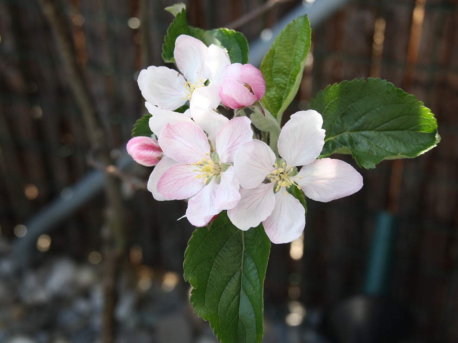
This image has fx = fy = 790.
[INFO] the white petal at 329,179 distance to camera: 268 millimetres
[INFO] the white flower at 285,174 depth from viewpoint: 273 millimetres
[INFO] the spot at 257,147 depth (from camera): 254 millimetres
[INFO] the apple blossom cluster z distance from camera: 261 millimetres
[INFO] 3D distance between the spot at 224,272 and the white petal at 329,179: 51 millimetres
[INFO] distance the green leaf at 373,121 to the apple blossom cluster at 231,147: 61 millimetres
[INFO] the green leaf at 373,121 distance to camera: 292 millimetres
